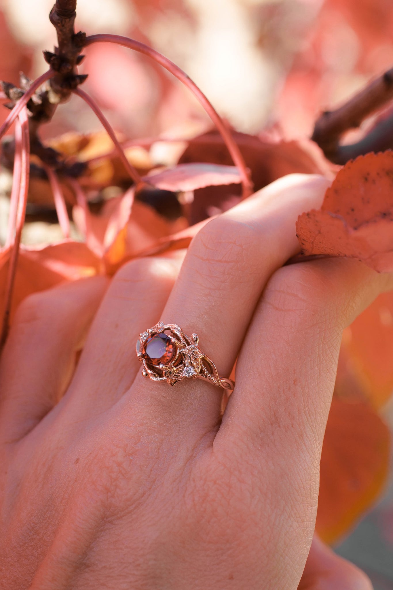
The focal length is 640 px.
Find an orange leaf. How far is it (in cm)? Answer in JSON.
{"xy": [194, 176], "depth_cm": 14.0}
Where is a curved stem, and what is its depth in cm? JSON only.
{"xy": [194, 91], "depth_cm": 13.4}
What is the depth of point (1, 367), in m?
0.127
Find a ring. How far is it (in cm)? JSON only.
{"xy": [176, 357], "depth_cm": 10.6}
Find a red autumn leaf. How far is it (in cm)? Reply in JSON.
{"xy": [256, 160], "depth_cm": 16.4}
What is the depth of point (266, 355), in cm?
10.9
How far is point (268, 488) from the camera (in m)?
0.103
